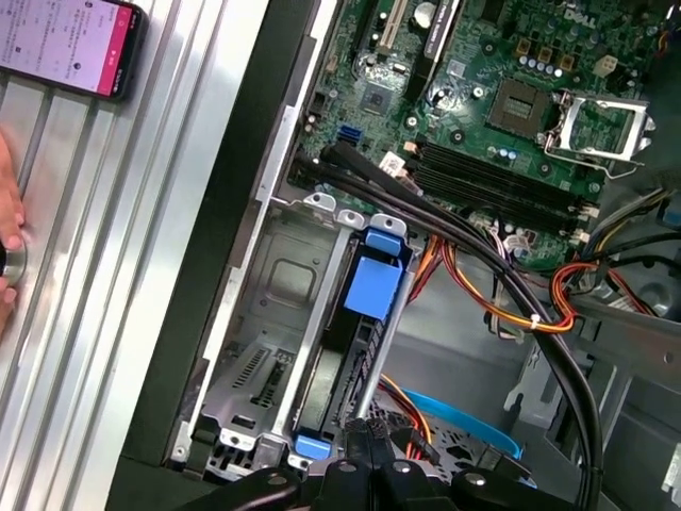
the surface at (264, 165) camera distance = 7.3 inches
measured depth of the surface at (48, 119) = 13.9 inches
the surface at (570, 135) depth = 13.2 inches
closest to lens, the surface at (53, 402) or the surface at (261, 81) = The surface at (261, 81)
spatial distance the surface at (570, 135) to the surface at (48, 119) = 17.1 inches
